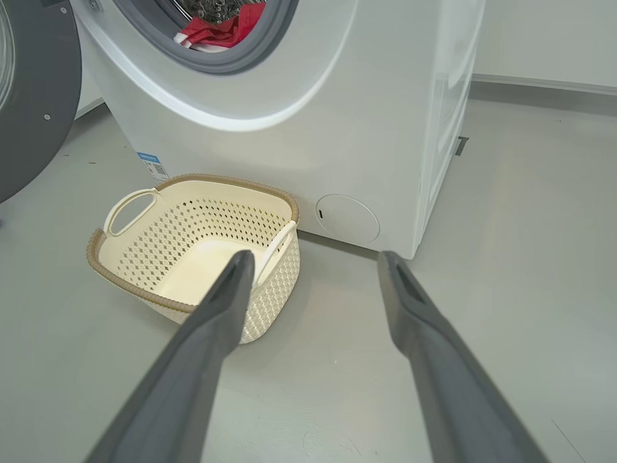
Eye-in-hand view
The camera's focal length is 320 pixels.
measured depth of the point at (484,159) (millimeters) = 659
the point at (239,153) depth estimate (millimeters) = 484
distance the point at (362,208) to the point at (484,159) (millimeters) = 369
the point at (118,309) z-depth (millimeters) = 519
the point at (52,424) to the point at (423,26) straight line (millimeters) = 626
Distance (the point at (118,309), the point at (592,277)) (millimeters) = 724
